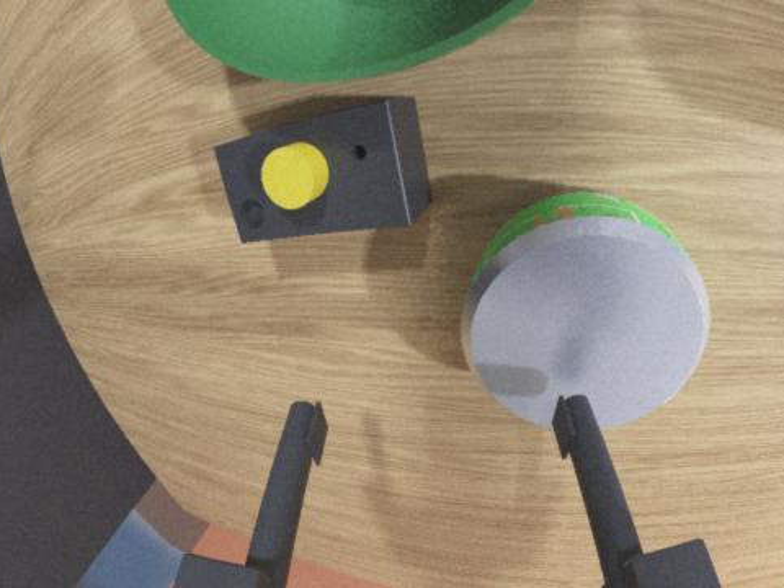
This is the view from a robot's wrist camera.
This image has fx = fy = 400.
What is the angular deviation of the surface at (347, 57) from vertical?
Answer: about 25 degrees
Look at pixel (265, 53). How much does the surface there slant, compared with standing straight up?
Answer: about 14 degrees
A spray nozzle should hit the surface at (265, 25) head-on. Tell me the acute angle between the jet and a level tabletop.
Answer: about 31 degrees
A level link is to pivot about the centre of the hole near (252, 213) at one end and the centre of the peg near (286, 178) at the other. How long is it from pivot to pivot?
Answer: about 1 inch
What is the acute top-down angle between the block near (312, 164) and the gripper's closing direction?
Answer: about 9 degrees
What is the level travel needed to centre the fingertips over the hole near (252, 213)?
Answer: about 4 inches
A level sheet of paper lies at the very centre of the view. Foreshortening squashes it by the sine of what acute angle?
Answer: about 54 degrees
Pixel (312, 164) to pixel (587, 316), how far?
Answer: about 4 inches
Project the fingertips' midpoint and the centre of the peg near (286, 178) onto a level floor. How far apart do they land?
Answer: about 3 inches
